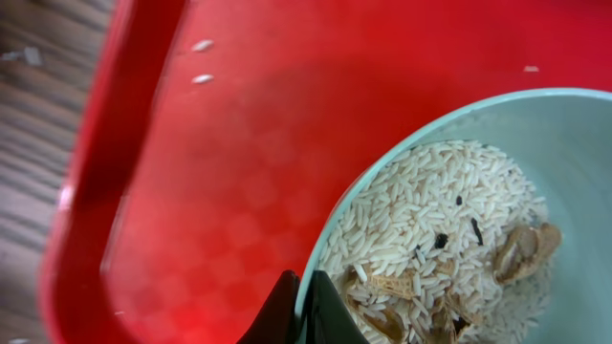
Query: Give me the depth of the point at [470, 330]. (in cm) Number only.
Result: 11.7
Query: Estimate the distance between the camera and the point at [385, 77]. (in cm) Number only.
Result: 11.5
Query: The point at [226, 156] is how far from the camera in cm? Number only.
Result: 12.0
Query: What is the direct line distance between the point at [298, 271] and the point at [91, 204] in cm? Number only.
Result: 8.1
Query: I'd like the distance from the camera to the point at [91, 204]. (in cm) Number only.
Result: 11.1
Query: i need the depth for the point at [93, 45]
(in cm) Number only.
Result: 11.5
